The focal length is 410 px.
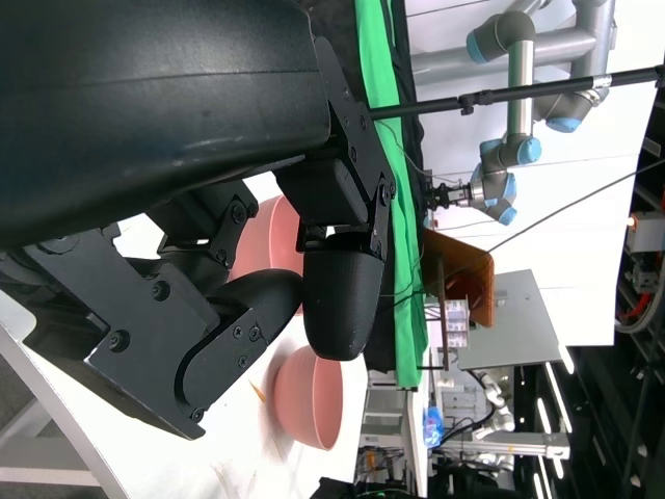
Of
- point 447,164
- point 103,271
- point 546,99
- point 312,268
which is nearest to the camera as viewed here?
point 103,271

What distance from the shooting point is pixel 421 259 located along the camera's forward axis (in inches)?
53.70

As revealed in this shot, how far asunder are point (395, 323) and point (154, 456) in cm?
84.7

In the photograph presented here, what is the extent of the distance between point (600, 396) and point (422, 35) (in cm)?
368.8

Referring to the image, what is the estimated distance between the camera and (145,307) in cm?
8.8

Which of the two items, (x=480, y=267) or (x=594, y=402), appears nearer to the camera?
(x=480, y=267)

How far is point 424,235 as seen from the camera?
4.654ft

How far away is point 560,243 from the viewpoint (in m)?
2.19

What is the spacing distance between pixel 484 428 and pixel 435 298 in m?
1.76

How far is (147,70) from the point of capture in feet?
0.21

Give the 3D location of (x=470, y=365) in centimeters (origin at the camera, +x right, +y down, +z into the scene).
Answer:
(46.1, 40.5, 143.5)

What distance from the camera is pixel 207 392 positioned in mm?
103

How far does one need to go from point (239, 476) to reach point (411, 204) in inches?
37.84

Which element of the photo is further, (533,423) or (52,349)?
(533,423)

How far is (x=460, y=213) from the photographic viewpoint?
2104 millimetres

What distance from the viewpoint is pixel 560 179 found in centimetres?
203.7

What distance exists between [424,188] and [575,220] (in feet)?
3.63

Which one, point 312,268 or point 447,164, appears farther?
point 447,164

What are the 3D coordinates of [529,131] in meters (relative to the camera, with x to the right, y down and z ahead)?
(0.572, -0.354, 1.225)

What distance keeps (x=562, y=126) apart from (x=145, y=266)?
1856mm

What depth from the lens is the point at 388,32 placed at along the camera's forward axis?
990 millimetres

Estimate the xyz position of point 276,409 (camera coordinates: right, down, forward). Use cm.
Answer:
(-6.7, 17.5, 45.1)

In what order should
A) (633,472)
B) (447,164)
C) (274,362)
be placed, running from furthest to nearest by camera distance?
(633,472), (447,164), (274,362)
